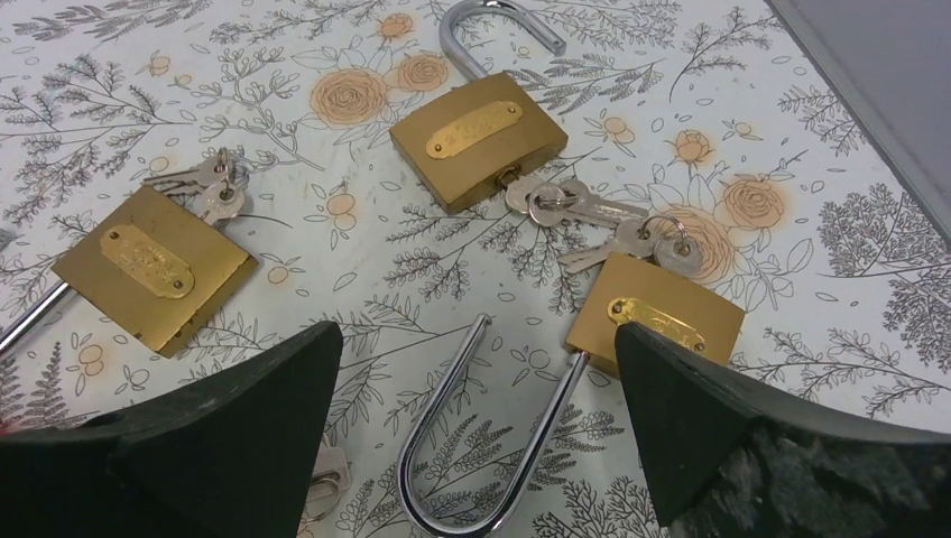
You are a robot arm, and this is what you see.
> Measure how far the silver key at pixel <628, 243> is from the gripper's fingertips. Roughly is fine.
It measures 10cm.
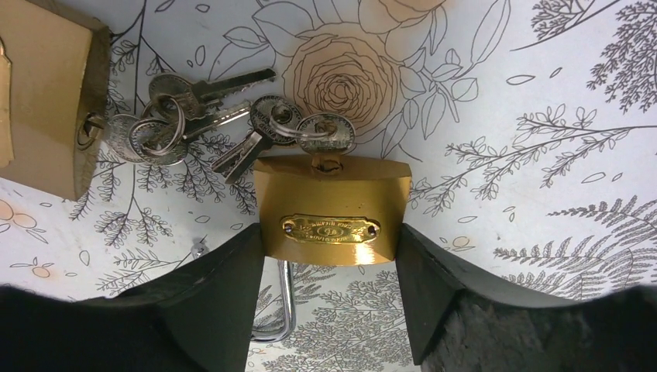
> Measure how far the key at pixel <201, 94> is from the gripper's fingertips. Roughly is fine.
It measures 8cm.
